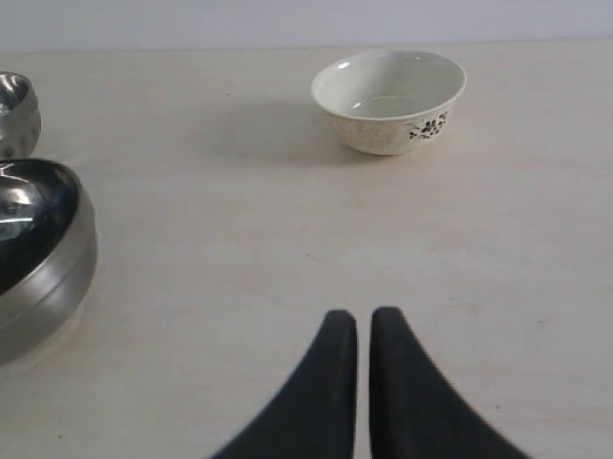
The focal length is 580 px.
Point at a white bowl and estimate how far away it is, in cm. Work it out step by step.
Pixel: (388, 101)
Endpoints: (317, 102), (453, 102)
Size in pixels = 453 - 317 = 136 px
Physical size ~ 11.3 cm
Distance from the camera = focal length * physical size / size in pixels = 580 * 11.3 / 136 = 48.2 cm
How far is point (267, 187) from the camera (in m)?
0.46
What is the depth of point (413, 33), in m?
0.66
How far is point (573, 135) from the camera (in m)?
0.48
